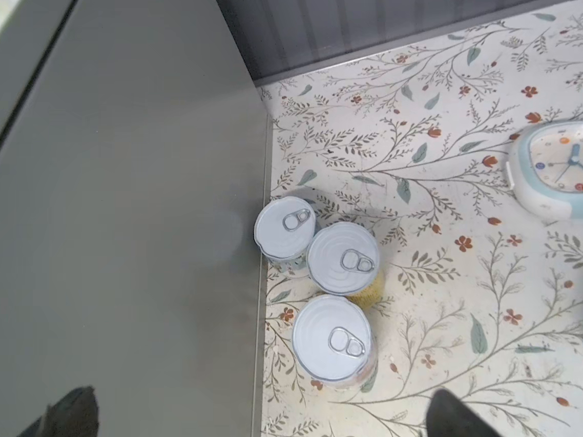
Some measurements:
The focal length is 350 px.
<question>Do you know how far the fingertips are from the clock at <577, 167>? I need it in cm. No need to be exact. Say it as you would aloud.</question>
<answer>forty-one centimetres</answer>
